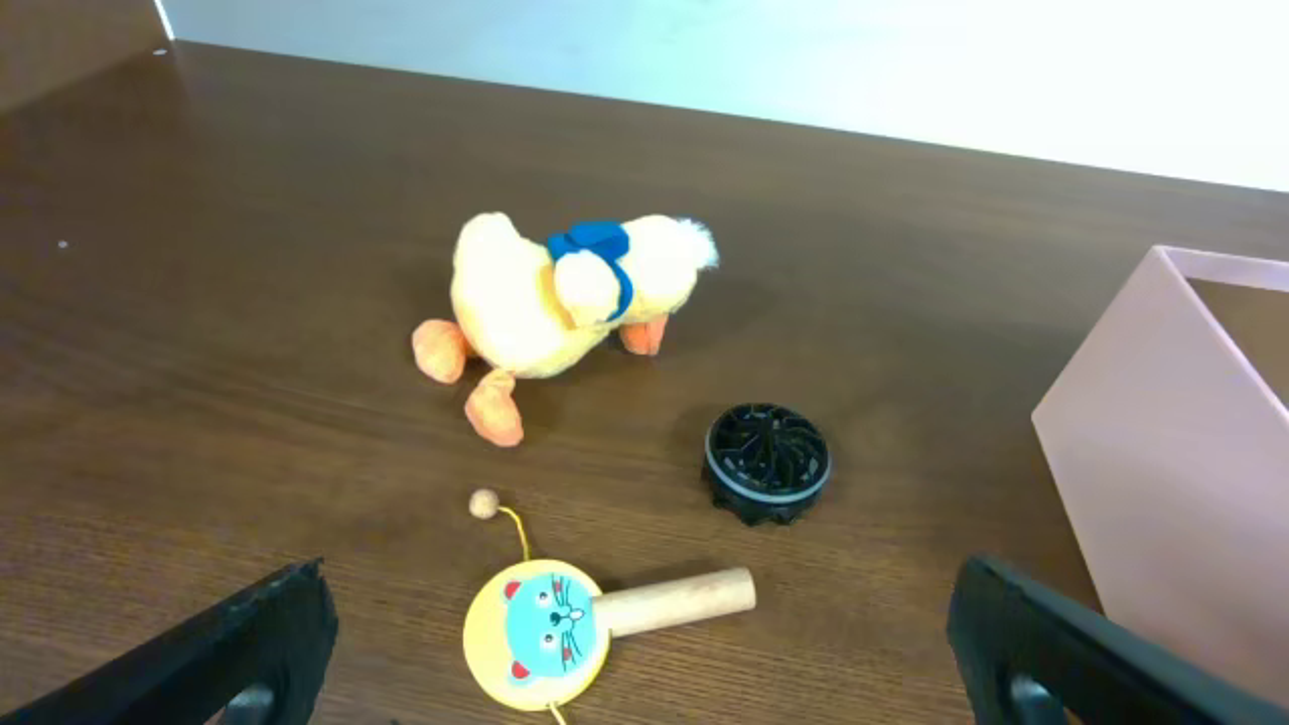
### Does a 8 centimetres opening suffice to grasp the black round wheel-like toy across its width?
yes

### between the black round wheel-like toy and the yellow cat-face rattle which is further from camera
Answer in a sentence.
It would be the black round wheel-like toy.

### How long would a straight line from the black round wheel-like toy near (768, 464) to the yellow plush duck near (548, 295) be, in centimeters? Answer in a sentence.
I get 11.6 centimetres.

